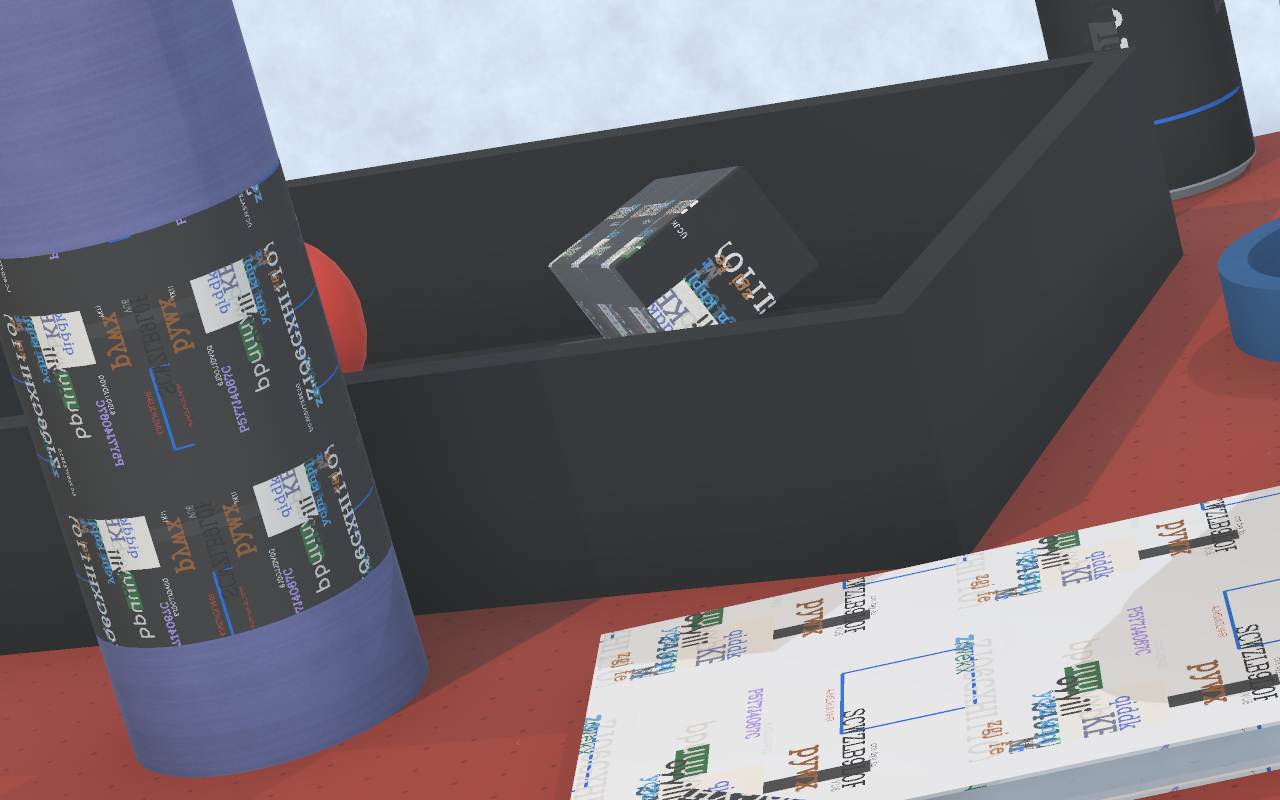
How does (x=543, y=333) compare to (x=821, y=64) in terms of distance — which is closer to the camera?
(x=543, y=333)

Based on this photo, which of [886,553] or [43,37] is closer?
[43,37]

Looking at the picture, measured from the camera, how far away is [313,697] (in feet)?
3.294

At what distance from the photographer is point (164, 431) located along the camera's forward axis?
97.7 cm

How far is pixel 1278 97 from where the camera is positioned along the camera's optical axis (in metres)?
3.984

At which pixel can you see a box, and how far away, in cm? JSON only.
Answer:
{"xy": [685, 257], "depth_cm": 108.1}

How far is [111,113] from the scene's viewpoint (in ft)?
3.127

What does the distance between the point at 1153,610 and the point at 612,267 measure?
235 millimetres

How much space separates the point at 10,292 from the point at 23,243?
0.018 metres

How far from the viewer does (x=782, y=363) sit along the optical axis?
1016mm

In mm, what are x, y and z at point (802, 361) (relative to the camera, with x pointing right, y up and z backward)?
(45, 11, -1014)

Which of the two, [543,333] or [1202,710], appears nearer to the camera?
[1202,710]

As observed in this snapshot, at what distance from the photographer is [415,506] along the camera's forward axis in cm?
107.9

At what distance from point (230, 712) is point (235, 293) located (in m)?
0.118

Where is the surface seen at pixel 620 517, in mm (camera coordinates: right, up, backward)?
(-6, -34, -1055)

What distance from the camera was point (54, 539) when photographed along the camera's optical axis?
3.720ft

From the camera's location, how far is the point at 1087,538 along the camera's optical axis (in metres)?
0.978

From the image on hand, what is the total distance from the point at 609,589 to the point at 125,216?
0.195m
